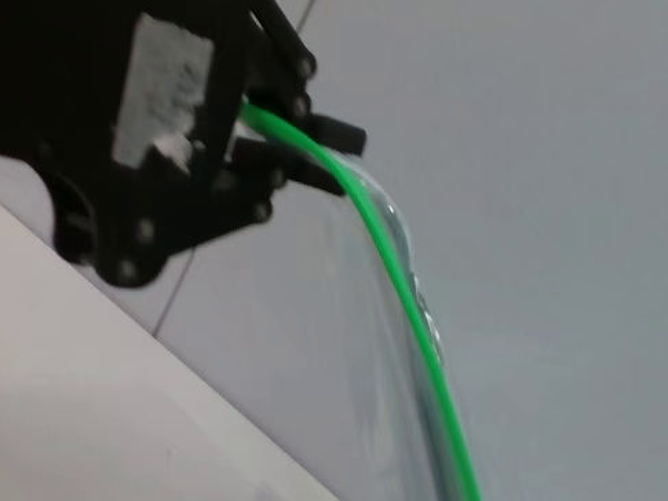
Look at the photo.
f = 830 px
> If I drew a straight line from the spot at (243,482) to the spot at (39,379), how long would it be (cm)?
13.3 centimetres
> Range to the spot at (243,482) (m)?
0.489 metres
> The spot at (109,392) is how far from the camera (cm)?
50.9 centimetres
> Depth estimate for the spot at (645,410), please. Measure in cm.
42.0 centimetres
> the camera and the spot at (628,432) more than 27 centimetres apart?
Yes
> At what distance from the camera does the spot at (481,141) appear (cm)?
48.4 centimetres
